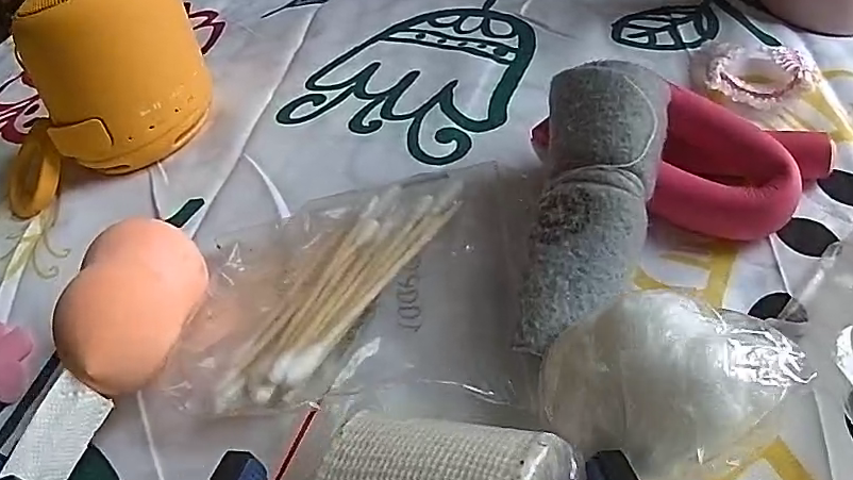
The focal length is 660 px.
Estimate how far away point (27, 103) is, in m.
0.344
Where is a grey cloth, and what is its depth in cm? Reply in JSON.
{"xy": [604, 106], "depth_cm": 16.2}
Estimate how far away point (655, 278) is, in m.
0.170
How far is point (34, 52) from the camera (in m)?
0.207
